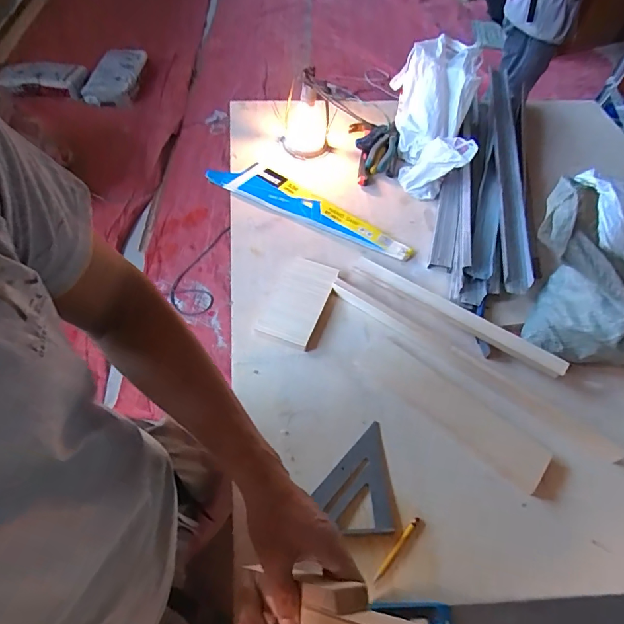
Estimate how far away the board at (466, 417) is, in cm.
79.6
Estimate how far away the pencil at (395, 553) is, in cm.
66.7
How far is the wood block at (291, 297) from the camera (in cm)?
92.1
